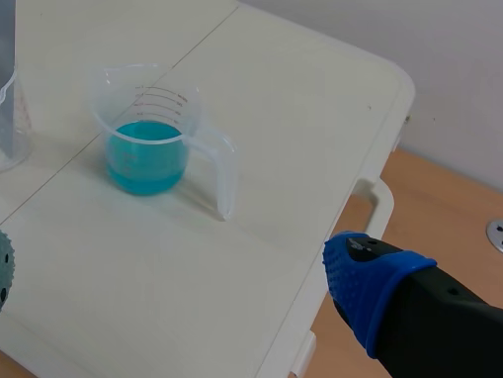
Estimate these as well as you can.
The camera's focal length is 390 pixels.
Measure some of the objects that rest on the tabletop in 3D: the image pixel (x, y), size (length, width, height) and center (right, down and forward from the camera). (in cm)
1. empty clear measuring cup: [150, 119]; [12.6, 9.1, 8.1]; [-8.0, -3.5, 34.1] cm

